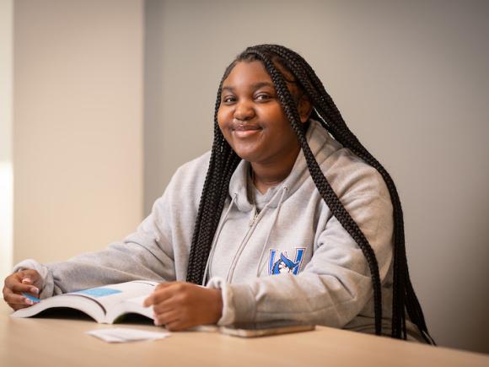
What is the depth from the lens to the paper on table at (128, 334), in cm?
135.1
